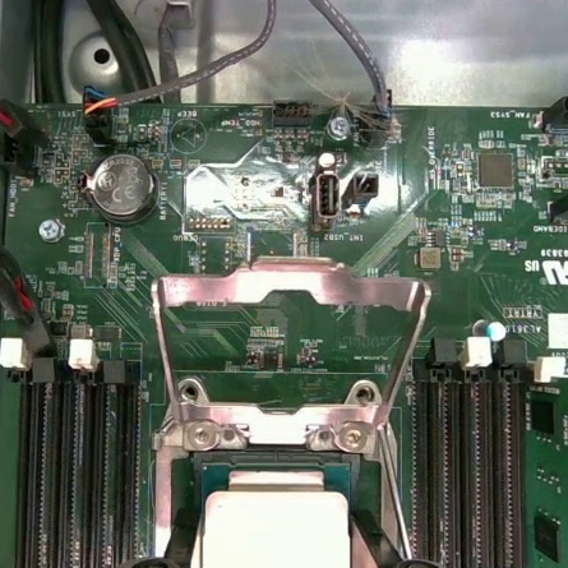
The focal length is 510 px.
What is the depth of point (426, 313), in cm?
16.3
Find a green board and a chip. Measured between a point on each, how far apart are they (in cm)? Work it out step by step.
Green board: at (231, 172), depth ~ 16.7 cm
Chip: at (495, 172), depth ~ 16.7 cm
Offset in the image plane ~ 8.8 cm
Depth offset = 16.7 - 16.7 = 0.0 cm
Straight-line distance = sqrt(offset in the image plane**2 + depth offset**2) = sqrt(8.8**2 + 0.0**2) = 8.8 cm
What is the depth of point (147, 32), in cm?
18.9
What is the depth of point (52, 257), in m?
0.166
